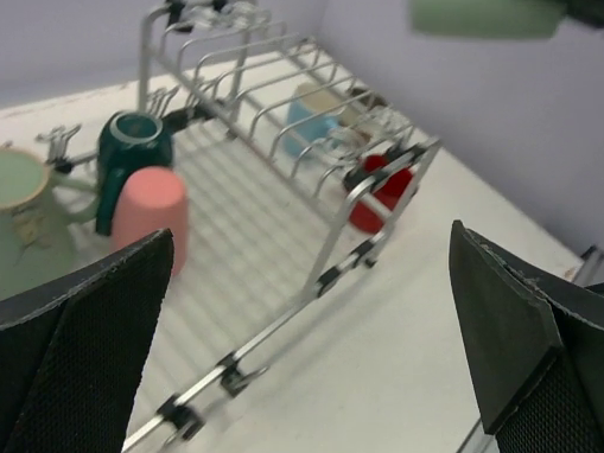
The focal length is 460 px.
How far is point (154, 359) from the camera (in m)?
0.464
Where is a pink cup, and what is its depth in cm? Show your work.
Pixel: (152, 204)
Endpoints: (112, 218), (188, 222)
Apparent span = sqrt((188 - 112)^2 + (222 - 218)^2) = 76 px
Actual span: about 7.0 cm
Distance from the camera = focal length * actual span / apparent span = 460 * 7.0 / 76 = 42.4 cm
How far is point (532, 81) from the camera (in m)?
0.808
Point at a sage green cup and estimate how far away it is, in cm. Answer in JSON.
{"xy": [10, 240], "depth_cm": 38.0}
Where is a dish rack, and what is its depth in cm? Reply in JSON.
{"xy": [273, 243], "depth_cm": 61.5}
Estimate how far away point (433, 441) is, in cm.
49.7
